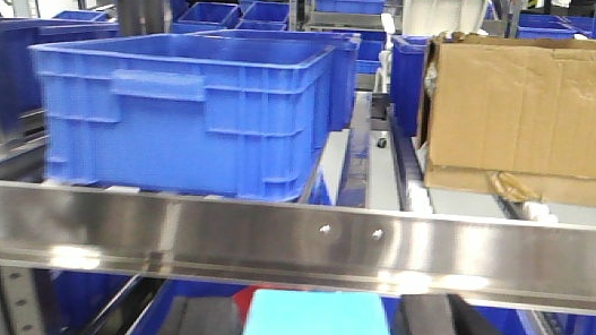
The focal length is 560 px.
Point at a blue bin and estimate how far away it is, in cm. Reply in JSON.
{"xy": [187, 101], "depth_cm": 63.5}
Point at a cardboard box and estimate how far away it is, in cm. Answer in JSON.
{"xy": [567, 121], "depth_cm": 67.8}
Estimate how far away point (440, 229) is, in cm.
58.8
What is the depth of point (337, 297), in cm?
11.5
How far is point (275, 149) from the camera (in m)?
0.64
